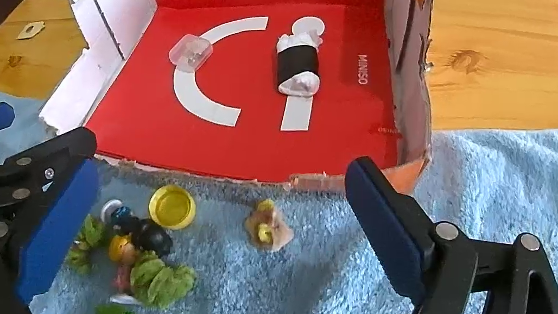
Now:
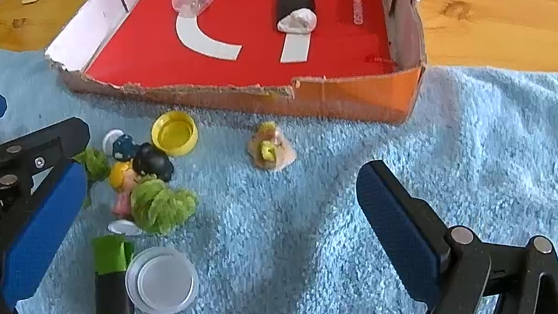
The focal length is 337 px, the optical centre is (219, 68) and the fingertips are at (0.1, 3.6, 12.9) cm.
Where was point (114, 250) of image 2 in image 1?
out of view
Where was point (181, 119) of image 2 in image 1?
[178, 192]
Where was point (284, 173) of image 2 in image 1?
[280, 252]
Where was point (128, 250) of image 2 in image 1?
out of view
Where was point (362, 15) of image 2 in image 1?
[367, 73]
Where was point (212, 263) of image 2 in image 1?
out of view
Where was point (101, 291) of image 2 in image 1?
out of view
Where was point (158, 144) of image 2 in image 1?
[156, 219]
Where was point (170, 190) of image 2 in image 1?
[169, 269]
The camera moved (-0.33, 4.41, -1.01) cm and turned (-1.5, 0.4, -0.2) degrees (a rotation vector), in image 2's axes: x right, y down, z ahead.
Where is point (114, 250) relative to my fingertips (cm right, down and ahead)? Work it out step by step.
Match in image 1: out of view, so can't triangulate
Estimated depth ≈ 17.1 cm
Right of the camera ≈ -6.2 cm
Down from the camera ≈ 10.8 cm
From the fingertips = (right, down, depth) − fingertips = (-6.2, 10.8, 17.1) − (0.1, 3.6, 12.9) = (-6.3, 7.2, 4.2) cm
Is that point where the fingertips would close? no
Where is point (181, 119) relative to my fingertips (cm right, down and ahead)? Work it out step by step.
Match in image 1: (178, 192)
Lens distortion: too large to triangulate
Estimated depth ≈ 23.0 cm
Right of the camera = (x − centre x) × depth ÷ focal length = (181 − 219) × 23.0 ÷ 337 = -2.6 cm
Down from the camera = (y − centre y) × depth ÷ focal length = (119 − 68) × 23.0 ÷ 337 = 3.5 cm
From the fingertips = (right, down, depth) − fingertips = (-2.6, 3.5, 23.0) − (0.1, 3.6, 12.9) = (-2.7, -0.1, 10.1) cm
Is that point where the fingertips would close? no
